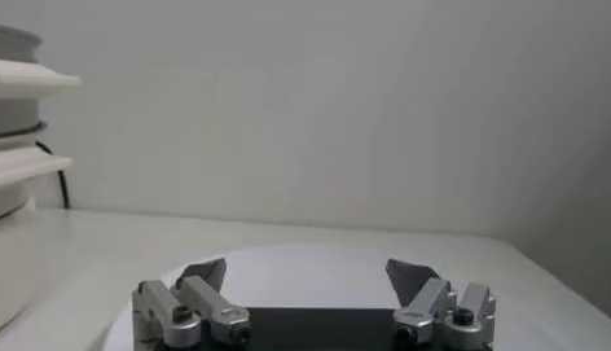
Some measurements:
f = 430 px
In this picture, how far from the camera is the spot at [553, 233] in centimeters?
60.6 centimetres
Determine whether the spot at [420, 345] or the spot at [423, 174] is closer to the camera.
the spot at [420, 345]
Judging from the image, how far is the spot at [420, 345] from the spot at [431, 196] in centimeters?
47.1 centimetres
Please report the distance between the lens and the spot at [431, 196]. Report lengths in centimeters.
59.6 centimetres
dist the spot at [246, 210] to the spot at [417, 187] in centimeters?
24.1 centimetres
